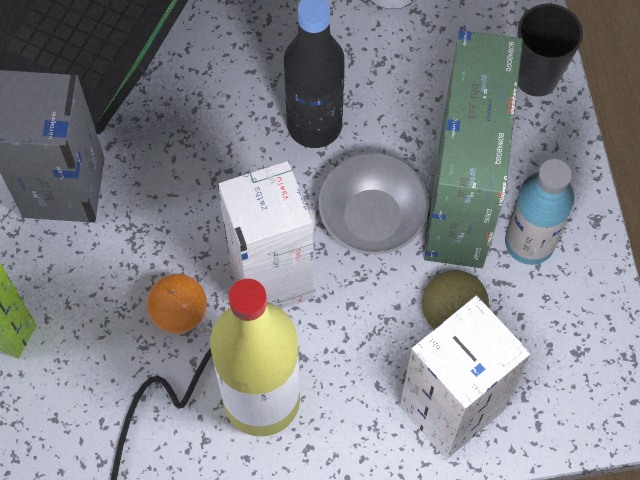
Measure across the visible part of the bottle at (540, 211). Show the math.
Actual size ≈ 5.0 cm
Edge pixels: (516, 203), (566, 220)
Apparent size = √((566 − 516)² + (220 − 203)²) = 53 px
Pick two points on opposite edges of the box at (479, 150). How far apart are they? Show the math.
Actual size ≈ 6.5 cm
Edge pixels: (439, 145), (509, 154)
Apparent size = √((509 − 439)² + (154 − 145)²) = 71 px
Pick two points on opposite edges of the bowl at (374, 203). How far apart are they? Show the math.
Actual size ≈ 10.7 cm
Edge pixels: (374, 154), (374, 254)
Apparent size = 254 − 154 = 100 px
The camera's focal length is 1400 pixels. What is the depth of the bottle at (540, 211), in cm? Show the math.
Depth = focal length × actual size ÷ apparent size = 1400 × 5.0 ÷ 53 = 132.1 cm
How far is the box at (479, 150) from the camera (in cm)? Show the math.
Depth = focal length × actual size ÷ apparent size = 1400 × 6.5 ÷ 71 = 128.2 cm
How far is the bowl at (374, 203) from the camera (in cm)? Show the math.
Depth = focal length × actual size ÷ apparent size = 1400 × 10.7 ÷ 100 = 149.8 cm
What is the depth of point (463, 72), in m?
1.311
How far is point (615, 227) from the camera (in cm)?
146.0
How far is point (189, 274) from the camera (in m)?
1.439
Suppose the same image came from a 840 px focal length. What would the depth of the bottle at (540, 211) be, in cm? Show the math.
Depth = focal length × actual size ÷ apparent size = 840 × 5.0 ÷ 53 = 79.2 cm
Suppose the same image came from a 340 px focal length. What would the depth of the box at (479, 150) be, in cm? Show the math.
Depth = focal length × actual size ÷ apparent size = 340 × 6.5 ÷ 71 = 31.1 cm
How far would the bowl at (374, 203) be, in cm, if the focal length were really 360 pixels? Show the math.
Depth = focal length × actual size ÷ apparent size = 360 × 10.7 ÷ 100 = 38.5 cm
